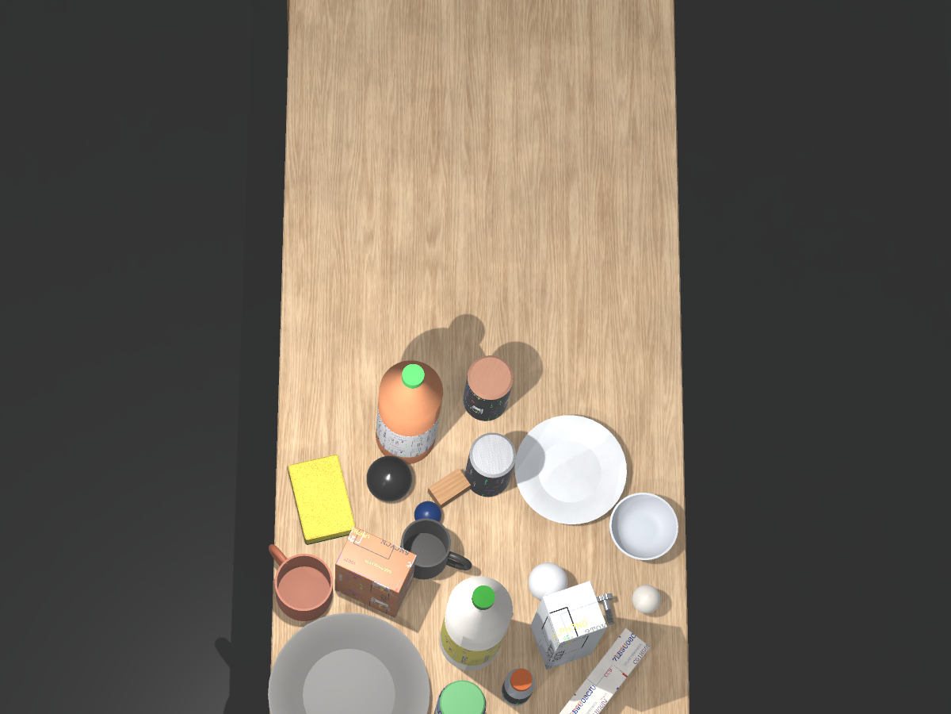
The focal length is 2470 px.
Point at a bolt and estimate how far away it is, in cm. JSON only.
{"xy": [606, 606], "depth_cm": 354.2}
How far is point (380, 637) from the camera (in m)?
3.512
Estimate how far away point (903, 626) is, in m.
4.501
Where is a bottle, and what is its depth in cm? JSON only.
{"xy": [408, 411], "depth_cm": 336.7}
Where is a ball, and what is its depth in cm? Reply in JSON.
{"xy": [547, 580], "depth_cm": 350.7}
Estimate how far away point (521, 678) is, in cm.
341.7
